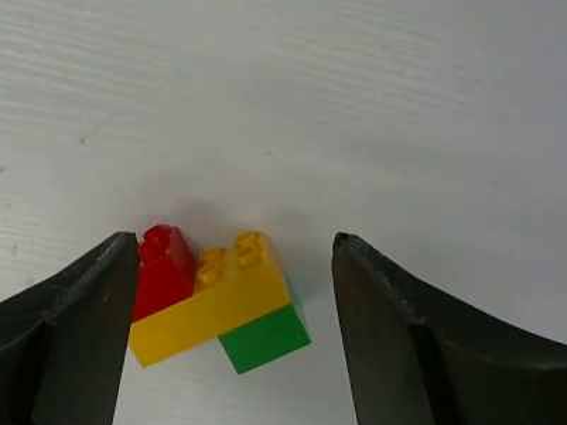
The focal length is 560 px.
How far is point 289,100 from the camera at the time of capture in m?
0.217

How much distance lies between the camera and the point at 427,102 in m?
0.222

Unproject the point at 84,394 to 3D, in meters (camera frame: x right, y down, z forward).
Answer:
(-0.036, 0.033, 0.100)

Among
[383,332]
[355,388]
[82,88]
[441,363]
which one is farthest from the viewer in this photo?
[82,88]

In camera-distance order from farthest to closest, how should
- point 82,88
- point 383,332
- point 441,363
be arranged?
point 82,88, point 383,332, point 441,363

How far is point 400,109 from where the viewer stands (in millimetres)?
222

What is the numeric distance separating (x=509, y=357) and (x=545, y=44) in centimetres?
18.7

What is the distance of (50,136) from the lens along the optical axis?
212mm

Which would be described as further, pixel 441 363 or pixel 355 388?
pixel 355 388

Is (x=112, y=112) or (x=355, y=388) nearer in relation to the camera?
(x=355, y=388)

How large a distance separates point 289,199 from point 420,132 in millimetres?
59

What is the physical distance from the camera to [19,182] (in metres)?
0.216

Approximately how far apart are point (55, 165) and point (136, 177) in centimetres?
3.3

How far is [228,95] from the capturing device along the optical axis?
213mm

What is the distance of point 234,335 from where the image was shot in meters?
0.212

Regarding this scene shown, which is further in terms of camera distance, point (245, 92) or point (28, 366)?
point (245, 92)

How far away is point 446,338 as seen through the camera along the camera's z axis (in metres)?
0.080

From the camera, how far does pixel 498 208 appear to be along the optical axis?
24.0cm

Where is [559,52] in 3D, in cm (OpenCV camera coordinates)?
(10.7, -6.3, 22.1)

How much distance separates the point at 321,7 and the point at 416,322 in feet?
0.497

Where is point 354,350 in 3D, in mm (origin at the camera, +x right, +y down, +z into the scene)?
(15, 30, 125)

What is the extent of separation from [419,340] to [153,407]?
203mm

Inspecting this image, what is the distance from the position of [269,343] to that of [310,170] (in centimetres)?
6.9
